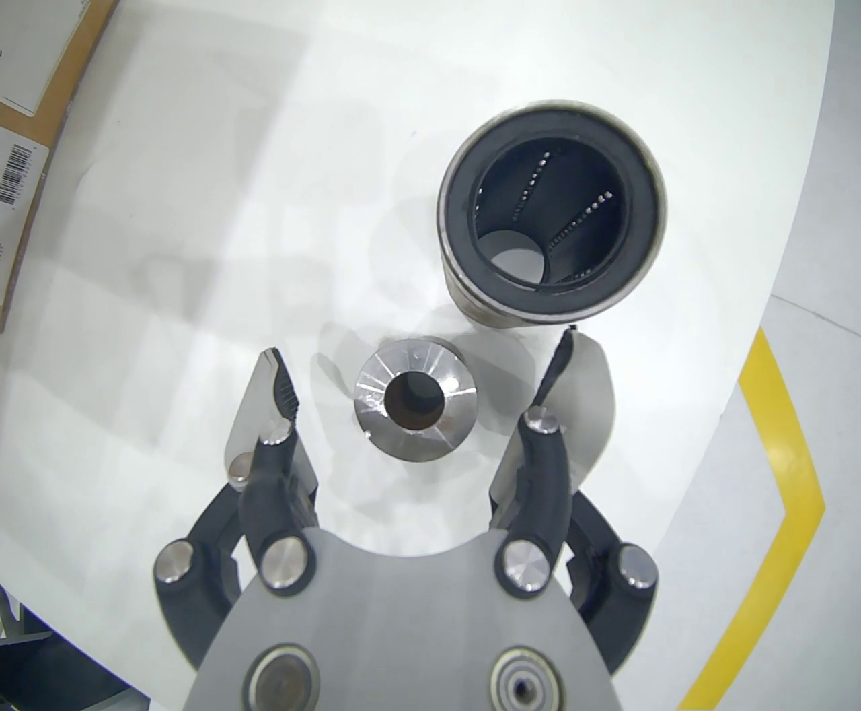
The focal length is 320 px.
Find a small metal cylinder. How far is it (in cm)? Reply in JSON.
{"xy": [551, 206], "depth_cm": 10.3}
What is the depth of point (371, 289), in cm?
14.9
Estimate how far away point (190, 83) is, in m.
0.16
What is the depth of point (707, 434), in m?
0.13
